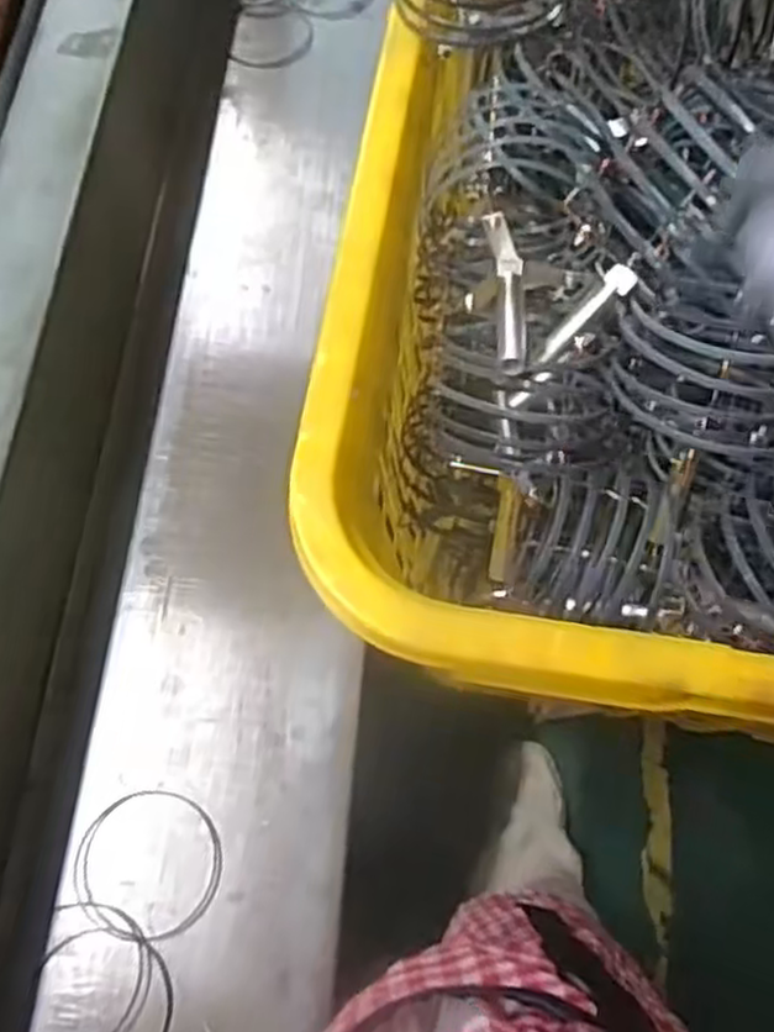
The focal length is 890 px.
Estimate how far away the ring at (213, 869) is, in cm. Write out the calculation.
Edge pixels: (197, 801), (147, 939)
Physical span ≈ 12.0 cm
Apparent span = √((197 - 147)² + (939 - 801)²) = 147 px
Distance from the camera = focal length × physical span / apparent span = 890 × 12.0 / 147 = 72.7 cm
